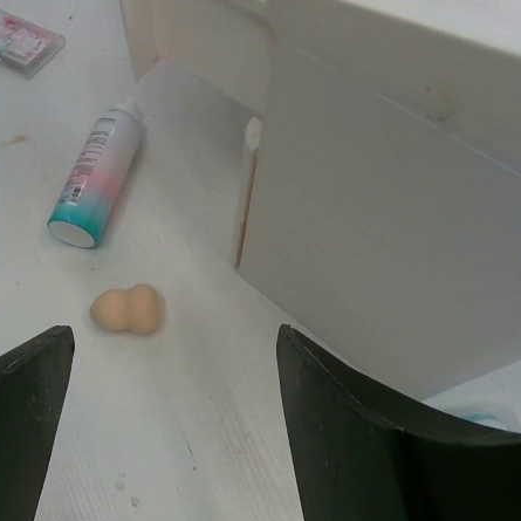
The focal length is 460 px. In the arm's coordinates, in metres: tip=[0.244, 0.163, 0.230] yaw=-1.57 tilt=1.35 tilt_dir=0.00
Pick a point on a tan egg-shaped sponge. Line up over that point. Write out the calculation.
Tan egg-shaped sponge: at (135, 309)
Going straight down, the gripper lands at: (183, 438)
Error right in the image ≈ -0.037 m
Error up in the image ≈ 0.088 m
Image right, in the arm's axes = (cos(yaw), sin(yaw)) = (cos(-1.57), sin(-1.57)) = (0.001, -1.000)
Image up, in the arm's axes = (-sin(yaw), cos(yaw)) = (1.000, 0.001)
Move = error right × image right + error up × image up = -0.037 × (0.001, -1.000) + 0.088 × (1.000, 0.001) = (0.088, 0.037) m
New position = tip + move = (0.244, 0.163) + (0.088, 0.037) = (0.332, 0.200) m
Distance to move = √(0.088² + 0.037²) = 0.095 m
Already lined up (within 0.02 m)? 0.095 ≥ 0.02, so no
